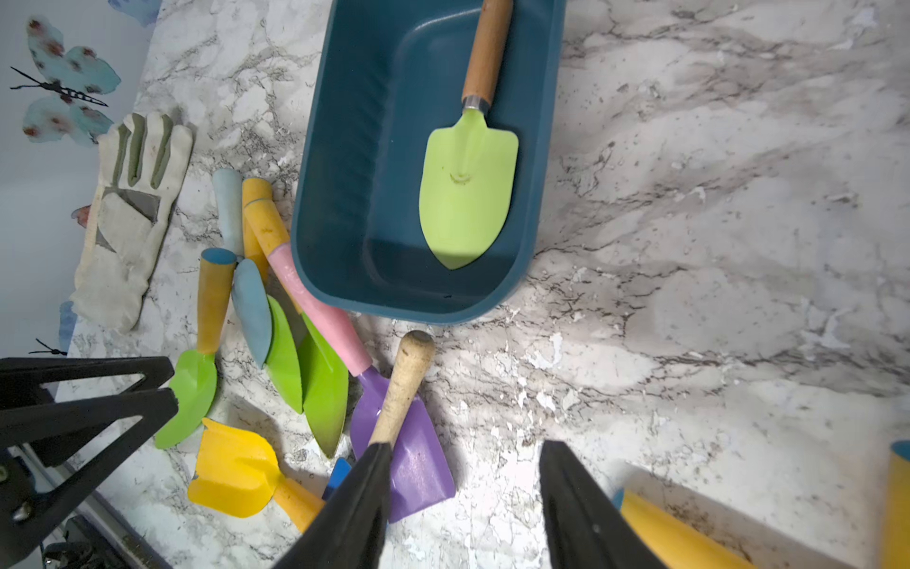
Express the pink handle's location in a fingertip-centered frame whose axes match the camera (x right, y down, z forward). Units: inches. Answer: (-3.5, -1.1, 4.9)
Find x, y, z, in inches, such that the yellow plastic toy shovel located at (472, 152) is at the fingertip point plus (x, y, z) along the camera axes x right, y down, z forward. Answer: (0.4, -5.4, 5.2)
